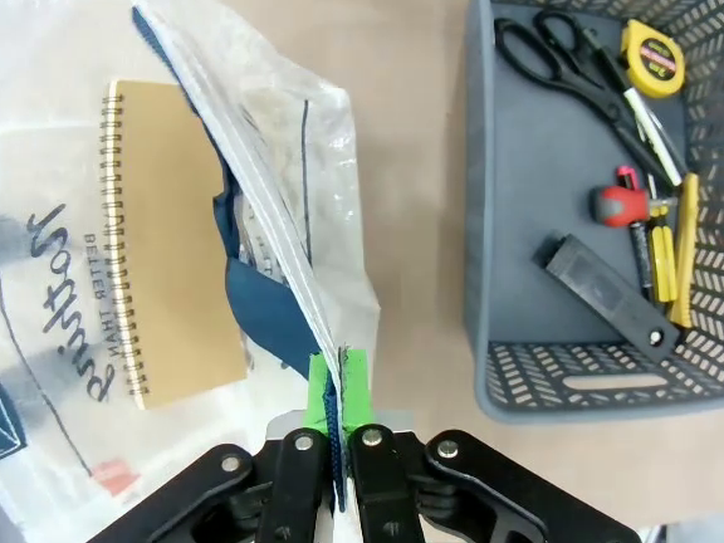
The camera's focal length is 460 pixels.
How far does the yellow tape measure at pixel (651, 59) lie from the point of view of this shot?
29 centimetres
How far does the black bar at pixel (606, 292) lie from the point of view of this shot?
33 centimetres
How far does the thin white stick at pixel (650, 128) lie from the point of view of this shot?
30 centimetres
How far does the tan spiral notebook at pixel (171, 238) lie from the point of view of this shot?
27 centimetres
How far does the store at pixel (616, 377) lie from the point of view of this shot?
29 centimetres
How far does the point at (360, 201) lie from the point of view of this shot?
35 centimetres
